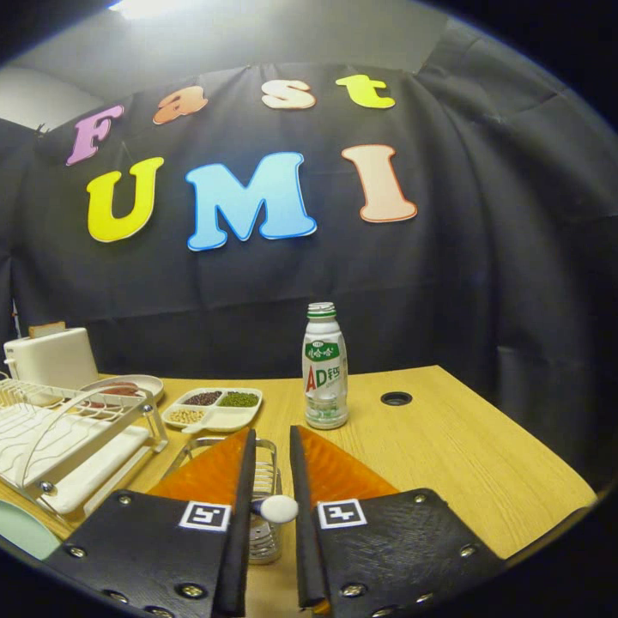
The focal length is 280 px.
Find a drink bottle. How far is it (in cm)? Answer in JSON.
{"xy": [325, 370], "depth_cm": 35.2}
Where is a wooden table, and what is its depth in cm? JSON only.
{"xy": [458, 456], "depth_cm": 23.6}
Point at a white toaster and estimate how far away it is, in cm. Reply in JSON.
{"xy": [51, 356], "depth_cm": 44.6}
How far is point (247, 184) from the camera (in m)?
0.68
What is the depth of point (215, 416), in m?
0.41
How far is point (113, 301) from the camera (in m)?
0.73
